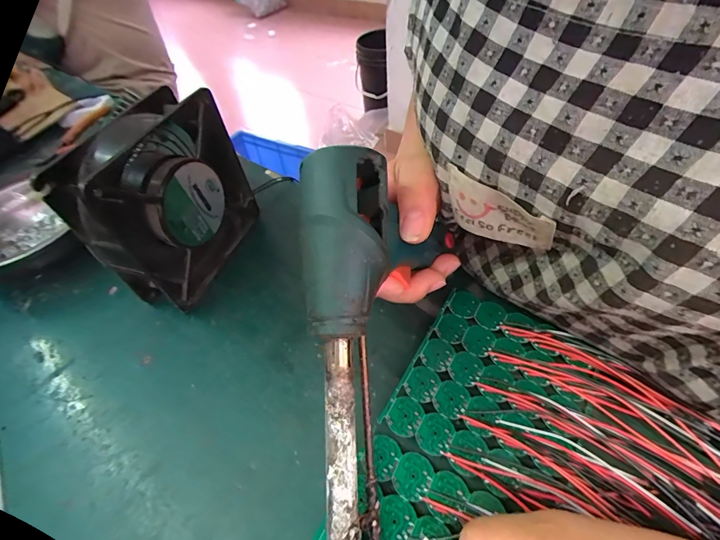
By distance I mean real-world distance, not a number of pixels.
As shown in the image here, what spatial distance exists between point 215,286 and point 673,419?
11.75 inches

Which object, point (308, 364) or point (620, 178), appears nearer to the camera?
point (620, 178)

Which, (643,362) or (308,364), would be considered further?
(308,364)

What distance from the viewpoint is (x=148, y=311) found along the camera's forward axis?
27.8 centimetres

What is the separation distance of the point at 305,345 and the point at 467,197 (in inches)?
5.58

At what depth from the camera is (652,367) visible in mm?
185

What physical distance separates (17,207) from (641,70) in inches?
19.67

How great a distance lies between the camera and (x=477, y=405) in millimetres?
203

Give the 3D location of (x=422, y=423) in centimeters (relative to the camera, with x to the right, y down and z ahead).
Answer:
(3.4, 8.4, 19.9)

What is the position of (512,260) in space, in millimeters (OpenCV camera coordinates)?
(93, -6, 220)

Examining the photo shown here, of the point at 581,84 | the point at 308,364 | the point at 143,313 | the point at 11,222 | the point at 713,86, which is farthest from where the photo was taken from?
the point at 11,222

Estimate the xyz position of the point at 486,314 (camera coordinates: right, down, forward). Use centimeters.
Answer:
(8.5, 3.0, 24.3)

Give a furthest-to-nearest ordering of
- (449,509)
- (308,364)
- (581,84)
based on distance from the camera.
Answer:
(308,364) > (449,509) > (581,84)

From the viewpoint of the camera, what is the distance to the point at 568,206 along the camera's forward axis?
5.53 inches

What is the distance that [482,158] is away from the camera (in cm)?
16.5

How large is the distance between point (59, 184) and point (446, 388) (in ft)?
0.82

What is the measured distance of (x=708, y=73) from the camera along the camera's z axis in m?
0.11

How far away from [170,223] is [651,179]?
0.25 m

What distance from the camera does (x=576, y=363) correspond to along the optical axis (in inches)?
8.43

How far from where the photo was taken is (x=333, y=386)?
0.15 m

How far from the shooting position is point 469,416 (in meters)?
0.20

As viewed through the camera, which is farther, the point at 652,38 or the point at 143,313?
the point at 143,313

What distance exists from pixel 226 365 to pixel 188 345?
0.04 meters
